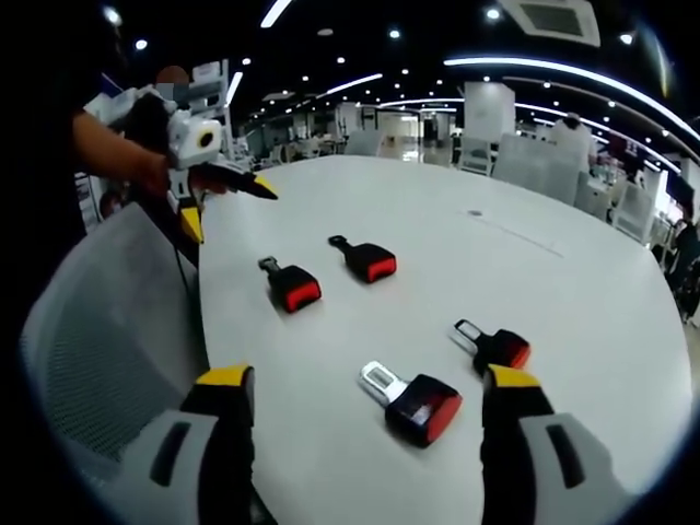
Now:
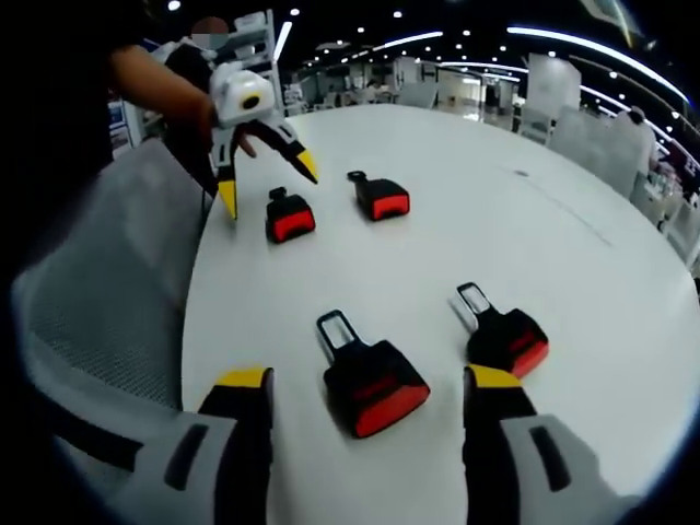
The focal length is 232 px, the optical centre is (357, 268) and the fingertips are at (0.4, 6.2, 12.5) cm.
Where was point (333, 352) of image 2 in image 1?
[383, 394]
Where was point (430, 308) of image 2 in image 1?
[437, 345]
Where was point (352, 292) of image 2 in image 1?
[372, 343]
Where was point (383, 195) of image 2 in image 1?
[373, 260]
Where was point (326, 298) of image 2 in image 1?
[353, 352]
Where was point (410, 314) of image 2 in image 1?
[424, 352]
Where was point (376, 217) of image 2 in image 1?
[371, 279]
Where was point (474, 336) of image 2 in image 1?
[475, 358]
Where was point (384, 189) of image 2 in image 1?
[371, 253]
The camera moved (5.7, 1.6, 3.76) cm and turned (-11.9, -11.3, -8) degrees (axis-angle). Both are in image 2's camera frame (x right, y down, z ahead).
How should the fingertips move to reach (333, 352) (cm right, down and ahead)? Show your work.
Same point in image 1: (383, 394)
Lens distortion: large, but it has little effect on this depth
Corrected for the turn = (383, 394) rotated by (11.9, 11.3, 8) degrees = (413, 346)
Disparity in x = 413 − 333 = 80 px
Pixels from centre = 413 − 357 = 56 px
Depth = (focal length × move right − pixels from centre × move ahead) / disparity = (232 × 5.7 − 56 × 3.76) / 80 = (1322.4 − 210.56) / 80 = 1111.84 / 80 = 13.9 cm
Right of the camera ≈ -1.6 cm
Down from the camera ≈ 5.3 cm
Offset = (right, down, depth) − fingertips = (-1.6, 5.3, 13.9) − (0.4, 6.2, 12.5) = (-2.0, -0.9, 1.4) cm
Between the fingers? maybe
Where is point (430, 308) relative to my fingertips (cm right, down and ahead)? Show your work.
Same point in image 1: (437, 345)
Lens distortion: small
Corrected for the turn = (437, 345) rotated by (11.9, 11.3, 8) degrees = (478, 312)
Disparity in x = 478 − 430 = 48 px
Pixels from centre = 478 − 357 = 121 px
Depth = (focal length × move right − pixels from centre × move ahead) / disparity = (232 × 5.7 − 121 × 3.76) / 48 = (1322.4 − 454.96) / 48 = 867.44 / 48 = 18.1 cm
Right of the camera ≈ 5.9 cm
Down from the camera ≈ 3.3 cm
Offset = (right, down, depth) − fingertips = (5.9, 3.3, 18.1) − (0.4, 6.2, 12.5) = (5.5, -2.9, 5.6) cm
Between the fingers? no
